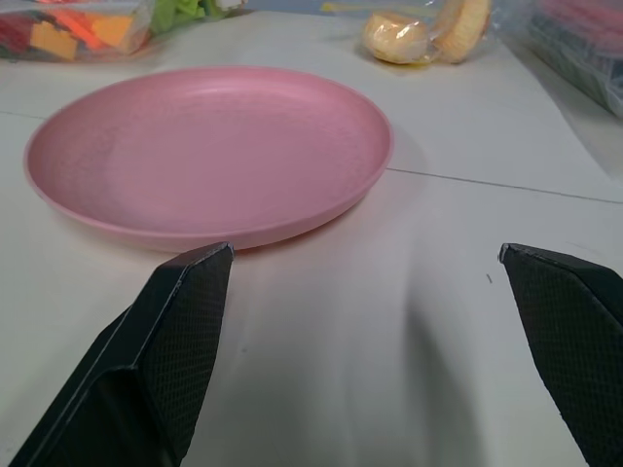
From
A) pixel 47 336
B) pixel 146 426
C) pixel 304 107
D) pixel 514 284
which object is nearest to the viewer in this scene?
pixel 146 426

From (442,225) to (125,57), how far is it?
34.4 centimetres

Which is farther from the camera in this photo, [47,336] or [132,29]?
[132,29]

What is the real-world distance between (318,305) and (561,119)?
0.292 metres

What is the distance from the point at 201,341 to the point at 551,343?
2.87 inches

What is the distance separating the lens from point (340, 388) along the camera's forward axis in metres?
0.130

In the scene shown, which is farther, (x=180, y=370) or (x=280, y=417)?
(x=280, y=417)

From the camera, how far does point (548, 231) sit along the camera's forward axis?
20.3cm

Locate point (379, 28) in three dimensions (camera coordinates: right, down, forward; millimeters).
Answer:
(68, -191, 355)

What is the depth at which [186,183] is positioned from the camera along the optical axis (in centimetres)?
21.7

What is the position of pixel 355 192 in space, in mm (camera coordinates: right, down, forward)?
(22, -18, 172)

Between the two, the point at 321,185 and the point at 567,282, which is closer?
the point at 567,282

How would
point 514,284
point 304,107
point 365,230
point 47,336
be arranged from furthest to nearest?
point 304,107, point 365,230, point 47,336, point 514,284

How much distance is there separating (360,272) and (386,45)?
27.5cm

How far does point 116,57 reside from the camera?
357 mm

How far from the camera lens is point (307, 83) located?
0.919 feet

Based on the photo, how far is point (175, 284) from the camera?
0.071m

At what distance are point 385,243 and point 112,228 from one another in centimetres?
12.1

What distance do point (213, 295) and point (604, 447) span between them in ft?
0.255

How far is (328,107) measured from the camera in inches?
10.67

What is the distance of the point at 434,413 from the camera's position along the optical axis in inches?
4.92

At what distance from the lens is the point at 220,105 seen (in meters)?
0.282

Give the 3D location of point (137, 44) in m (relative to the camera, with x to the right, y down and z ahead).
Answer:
(-0.161, -0.181, 0.364)
